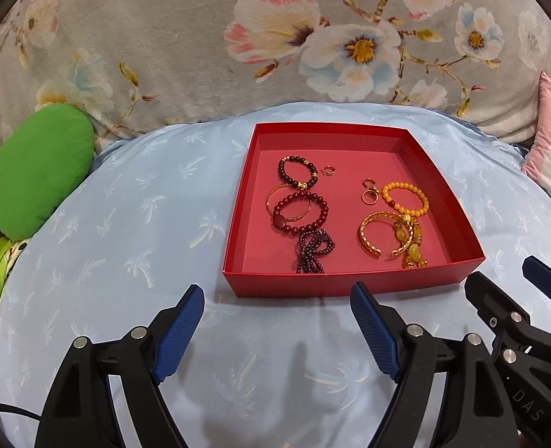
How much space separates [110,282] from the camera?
0.205 metres

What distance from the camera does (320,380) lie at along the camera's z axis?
0.472 feet

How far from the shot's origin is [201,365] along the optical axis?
0.155 m

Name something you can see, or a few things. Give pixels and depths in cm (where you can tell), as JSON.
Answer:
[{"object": "dark red beaded bracelet", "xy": [301, 213]}, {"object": "small gold ring", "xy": [329, 170]}, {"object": "open gold cuff", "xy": [377, 232], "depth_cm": 23.4}, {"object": "red tray", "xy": [349, 281]}, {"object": "green cushion", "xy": [40, 175]}, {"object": "yellow beaded bracelet", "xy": [404, 199]}]

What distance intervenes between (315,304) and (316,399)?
82mm

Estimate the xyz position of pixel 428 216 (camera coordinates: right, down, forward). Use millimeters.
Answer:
(193, -9, 242)

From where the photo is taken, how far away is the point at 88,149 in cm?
37.7

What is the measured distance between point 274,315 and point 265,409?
81 mm

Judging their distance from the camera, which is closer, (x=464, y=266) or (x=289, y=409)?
(x=289, y=409)

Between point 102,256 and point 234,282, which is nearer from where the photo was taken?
point 234,282

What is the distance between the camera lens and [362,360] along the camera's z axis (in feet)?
0.491

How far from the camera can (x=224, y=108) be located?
44.9 cm

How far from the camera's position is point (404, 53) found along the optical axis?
0.319 meters

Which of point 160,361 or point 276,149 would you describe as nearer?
point 160,361

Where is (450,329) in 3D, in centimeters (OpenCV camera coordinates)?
(16.5, 10.0, 15.0)

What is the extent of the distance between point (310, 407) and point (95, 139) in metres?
0.686

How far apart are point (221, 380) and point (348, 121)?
0.406 metres

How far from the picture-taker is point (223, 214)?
0.866 feet
